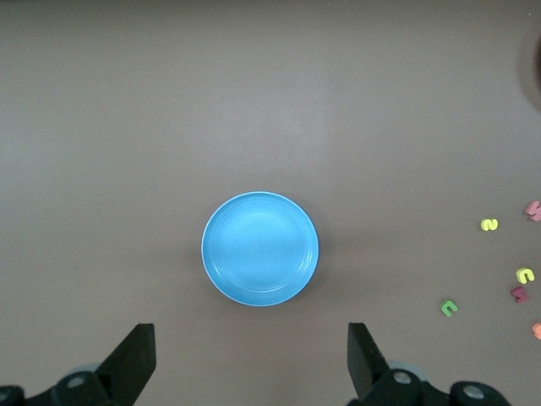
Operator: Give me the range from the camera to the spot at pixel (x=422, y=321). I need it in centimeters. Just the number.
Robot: 58.5
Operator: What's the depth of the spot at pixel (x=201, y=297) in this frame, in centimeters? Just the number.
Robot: 58.7
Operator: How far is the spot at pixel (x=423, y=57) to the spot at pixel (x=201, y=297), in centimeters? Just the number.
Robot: 56.1
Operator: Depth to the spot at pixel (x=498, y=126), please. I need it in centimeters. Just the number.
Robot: 55.0
